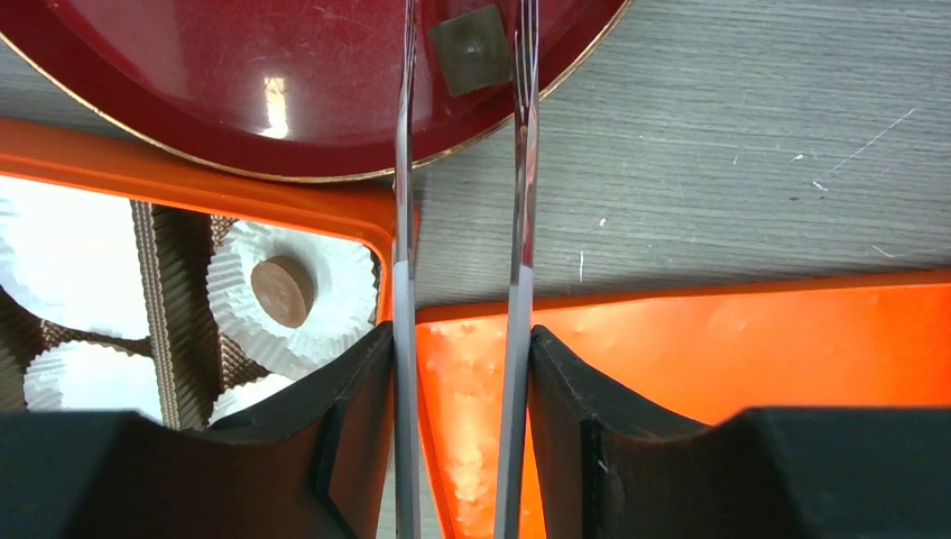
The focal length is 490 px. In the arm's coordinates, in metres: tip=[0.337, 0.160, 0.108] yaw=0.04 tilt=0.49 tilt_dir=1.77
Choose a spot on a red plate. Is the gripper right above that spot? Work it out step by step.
Red plate: at (275, 96)
Spot straight below the gripper: (479, 237)
Gap right in the image ≈ -0.089 m
Gap up in the image ≈ 0.066 m
Image right, in the arm's axes = (cos(yaw), sin(yaw)) = (cos(0.04), sin(0.04)) = (0.999, 0.040)
Image up, in the arm's axes = (-sin(yaw), cos(yaw)) = (-0.040, 0.999)
Move = gap right * image right + gap up * image up = -0.089 * (0.999, 0.040) + 0.066 * (-0.040, 0.999) = (-0.092, 0.062) m
Goal = tip + move = (0.337, 0.160) + (-0.092, 0.062) = (0.245, 0.222) m
Distance to move = sqrt((-0.092)^2 + 0.062^2) = 0.111 m
Lined up (within 0.02 m)? 0.111 >= 0.02, so no
